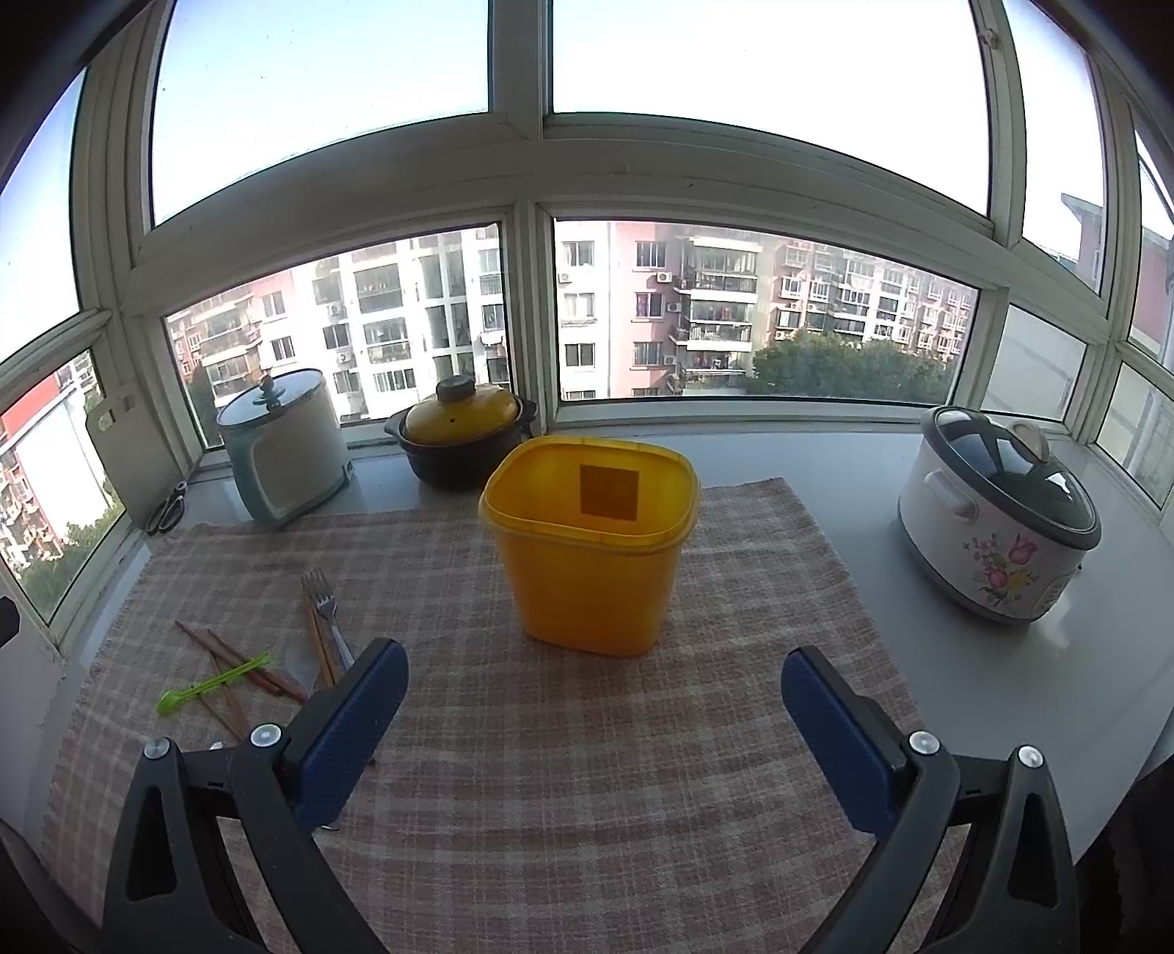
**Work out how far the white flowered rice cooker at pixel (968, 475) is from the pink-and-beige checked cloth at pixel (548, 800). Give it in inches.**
The distance is about 18.1 inches.

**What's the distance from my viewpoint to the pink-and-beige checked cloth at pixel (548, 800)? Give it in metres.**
Its depth is about 0.264 metres.

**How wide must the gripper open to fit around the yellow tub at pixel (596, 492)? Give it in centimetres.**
It measures about 12.8 centimetres.

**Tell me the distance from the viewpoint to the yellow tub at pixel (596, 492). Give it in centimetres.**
Depth: 38.4 centimetres.

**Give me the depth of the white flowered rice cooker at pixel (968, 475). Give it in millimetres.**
That's 322 millimetres.

